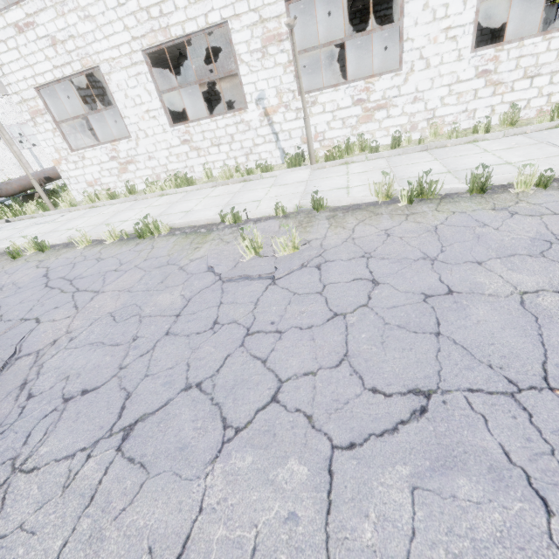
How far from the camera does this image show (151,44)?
8.31 meters

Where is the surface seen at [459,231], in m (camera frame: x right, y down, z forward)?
(2.41, -0.64, 3.74)

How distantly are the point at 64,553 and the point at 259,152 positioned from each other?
9875 millimetres

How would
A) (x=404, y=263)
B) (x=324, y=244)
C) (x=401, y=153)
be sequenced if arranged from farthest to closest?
(x=401, y=153) → (x=324, y=244) → (x=404, y=263)

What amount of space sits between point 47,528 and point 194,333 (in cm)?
178

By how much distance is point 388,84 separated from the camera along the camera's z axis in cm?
783

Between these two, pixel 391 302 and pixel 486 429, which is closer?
pixel 486 429

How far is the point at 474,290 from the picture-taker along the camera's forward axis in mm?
2803

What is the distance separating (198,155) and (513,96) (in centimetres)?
948

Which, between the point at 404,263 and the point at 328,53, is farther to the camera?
the point at 328,53

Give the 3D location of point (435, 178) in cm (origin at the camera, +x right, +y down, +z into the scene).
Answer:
(306, -198, 549)

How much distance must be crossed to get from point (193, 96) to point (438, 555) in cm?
2119

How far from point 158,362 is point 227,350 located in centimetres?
75

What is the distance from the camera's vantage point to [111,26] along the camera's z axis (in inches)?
324

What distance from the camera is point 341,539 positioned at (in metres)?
1.51

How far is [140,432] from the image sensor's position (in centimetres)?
229

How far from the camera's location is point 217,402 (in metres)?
2.37

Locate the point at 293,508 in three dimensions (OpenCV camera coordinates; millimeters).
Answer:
(86, 1361, 1659)

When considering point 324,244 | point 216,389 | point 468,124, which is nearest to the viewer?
point 216,389

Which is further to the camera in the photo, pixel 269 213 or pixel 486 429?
pixel 269 213

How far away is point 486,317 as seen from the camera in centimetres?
250

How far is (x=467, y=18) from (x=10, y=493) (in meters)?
11.4

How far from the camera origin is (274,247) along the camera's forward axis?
4.14 metres
